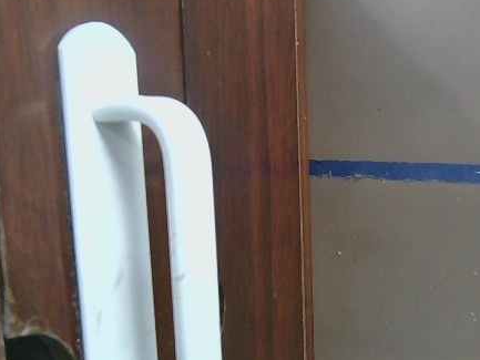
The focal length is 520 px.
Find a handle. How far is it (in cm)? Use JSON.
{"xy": [104, 109], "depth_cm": 14.3}
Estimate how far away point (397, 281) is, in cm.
28.2
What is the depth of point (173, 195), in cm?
13.6
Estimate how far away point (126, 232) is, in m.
0.15
